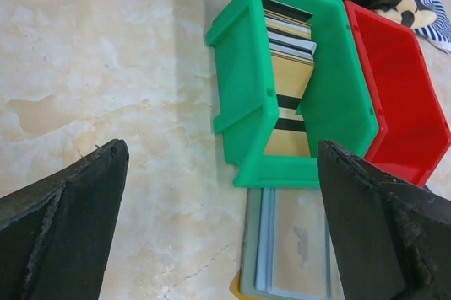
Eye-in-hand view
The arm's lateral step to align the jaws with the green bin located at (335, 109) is 10.7 cm right.
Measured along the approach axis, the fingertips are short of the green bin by 13.5 cm.
